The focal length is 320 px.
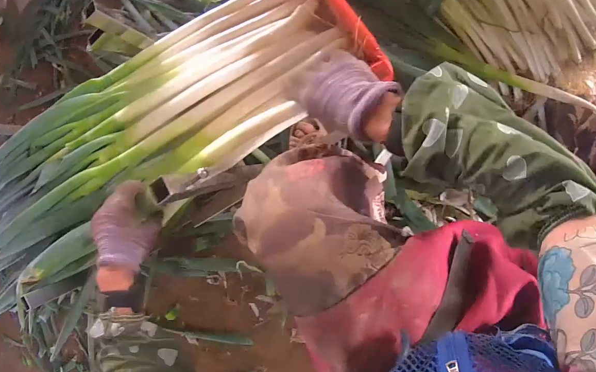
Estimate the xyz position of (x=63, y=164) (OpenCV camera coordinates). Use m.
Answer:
(-0.398, -0.027, 0.432)

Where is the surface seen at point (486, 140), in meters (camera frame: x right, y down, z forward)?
(0.164, -0.036, 0.238)

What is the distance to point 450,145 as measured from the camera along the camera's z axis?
0.263 metres

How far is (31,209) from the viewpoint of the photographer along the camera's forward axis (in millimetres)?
432

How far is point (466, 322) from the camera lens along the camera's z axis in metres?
0.304

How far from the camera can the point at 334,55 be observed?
1.227 ft

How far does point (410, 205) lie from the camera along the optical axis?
26.60 inches

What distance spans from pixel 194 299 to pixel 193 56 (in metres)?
0.645

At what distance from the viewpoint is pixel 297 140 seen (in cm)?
67.4

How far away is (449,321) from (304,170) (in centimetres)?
24.5

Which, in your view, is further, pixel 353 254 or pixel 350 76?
pixel 350 76

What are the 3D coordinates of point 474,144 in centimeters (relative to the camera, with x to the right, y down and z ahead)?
(15.6, -3.3, 24.6)

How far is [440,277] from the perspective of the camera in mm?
334

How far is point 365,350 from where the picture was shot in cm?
31.4

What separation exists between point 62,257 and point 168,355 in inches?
9.34

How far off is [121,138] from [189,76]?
0.146 m

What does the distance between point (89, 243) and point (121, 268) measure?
0.104 m

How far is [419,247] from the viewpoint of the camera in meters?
0.332

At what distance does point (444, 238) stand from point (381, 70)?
0.220 m
